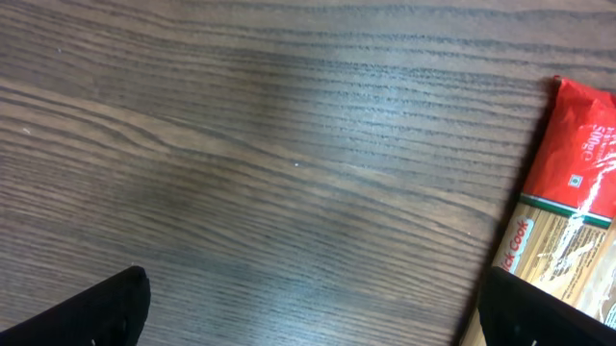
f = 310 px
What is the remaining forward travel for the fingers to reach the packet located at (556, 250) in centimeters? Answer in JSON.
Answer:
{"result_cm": 6.1}
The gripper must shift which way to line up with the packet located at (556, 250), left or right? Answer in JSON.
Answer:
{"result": "right"}
